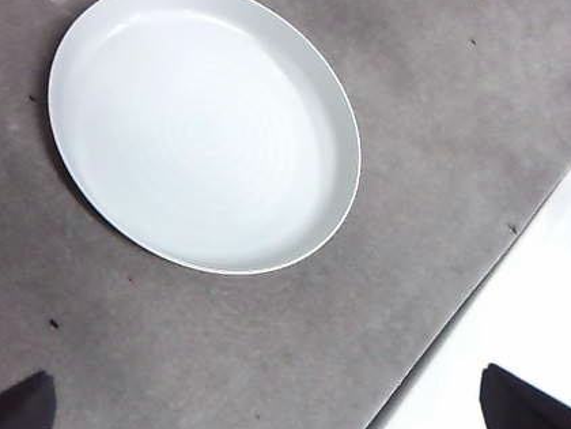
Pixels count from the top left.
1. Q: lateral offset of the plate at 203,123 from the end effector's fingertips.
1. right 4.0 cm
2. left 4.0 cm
2. left 4.0 cm
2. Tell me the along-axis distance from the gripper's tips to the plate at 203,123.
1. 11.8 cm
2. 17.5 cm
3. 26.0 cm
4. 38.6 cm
3. 26.0 cm
